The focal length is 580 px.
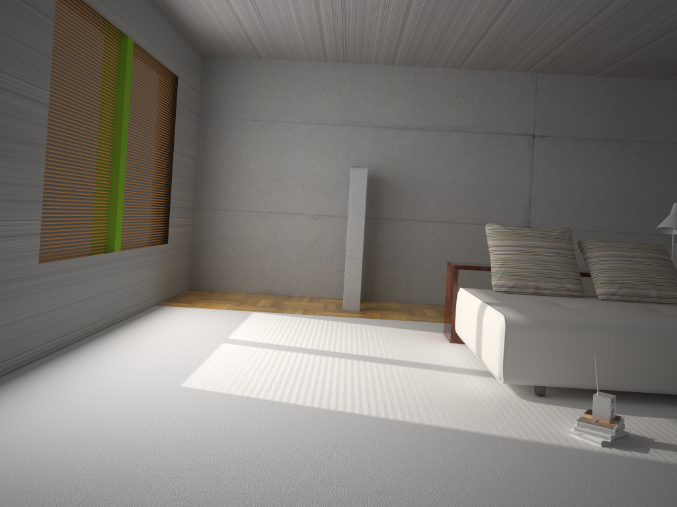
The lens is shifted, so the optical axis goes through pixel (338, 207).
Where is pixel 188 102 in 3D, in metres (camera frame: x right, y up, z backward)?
(-1.85, 1.29, -7.20)

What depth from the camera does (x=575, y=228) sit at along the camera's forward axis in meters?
7.71

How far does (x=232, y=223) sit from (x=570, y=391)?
4.96 meters

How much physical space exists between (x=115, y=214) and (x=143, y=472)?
319cm

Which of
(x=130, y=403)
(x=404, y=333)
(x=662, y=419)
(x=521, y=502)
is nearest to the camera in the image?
(x=521, y=502)

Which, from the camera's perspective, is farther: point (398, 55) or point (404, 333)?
point (398, 55)

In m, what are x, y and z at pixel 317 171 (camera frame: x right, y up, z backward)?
(-0.29, 0.46, -7.79)

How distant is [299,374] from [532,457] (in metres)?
1.70

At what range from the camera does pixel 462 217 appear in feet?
25.4

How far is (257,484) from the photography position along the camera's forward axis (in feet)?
7.79

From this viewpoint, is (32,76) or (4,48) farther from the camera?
(32,76)

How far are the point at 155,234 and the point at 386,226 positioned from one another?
2925 millimetres

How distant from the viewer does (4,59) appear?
11.2ft

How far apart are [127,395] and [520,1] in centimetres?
455

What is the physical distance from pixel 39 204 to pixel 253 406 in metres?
1.99

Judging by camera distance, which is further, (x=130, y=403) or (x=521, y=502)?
(x=130, y=403)

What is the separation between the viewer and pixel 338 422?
3.14m

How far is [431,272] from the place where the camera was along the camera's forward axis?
25.4 feet

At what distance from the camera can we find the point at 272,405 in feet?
11.0

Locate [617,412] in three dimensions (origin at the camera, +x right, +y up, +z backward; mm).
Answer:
(1715, -1263, -3588)

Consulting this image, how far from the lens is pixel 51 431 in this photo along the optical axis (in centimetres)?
279

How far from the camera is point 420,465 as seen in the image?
2.64m

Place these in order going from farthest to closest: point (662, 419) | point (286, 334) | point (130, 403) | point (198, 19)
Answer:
point (198, 19) → point (286, 334) → point (662, 419) → point (130, 403)
